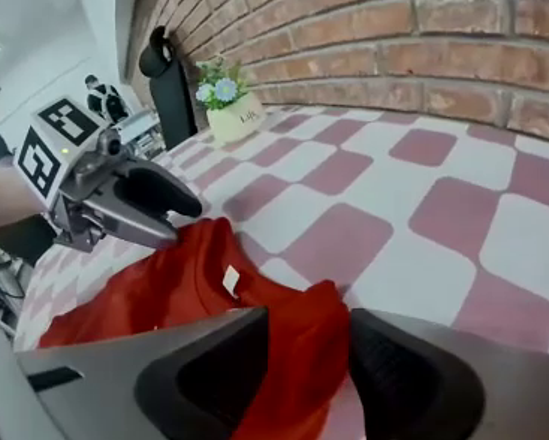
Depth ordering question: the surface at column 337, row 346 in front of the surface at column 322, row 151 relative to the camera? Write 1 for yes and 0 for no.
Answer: 1
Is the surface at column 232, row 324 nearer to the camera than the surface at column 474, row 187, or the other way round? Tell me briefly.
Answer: The surface at column 232, row 324 is nearer the lens.
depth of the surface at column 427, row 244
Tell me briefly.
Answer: Depth: 15.2 cm.
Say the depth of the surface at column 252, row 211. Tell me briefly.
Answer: Estimated at 27.1 cm.
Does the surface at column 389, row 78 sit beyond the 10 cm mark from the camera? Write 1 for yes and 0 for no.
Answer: 1
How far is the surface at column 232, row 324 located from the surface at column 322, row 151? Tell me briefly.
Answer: Close to 27.0 cm.
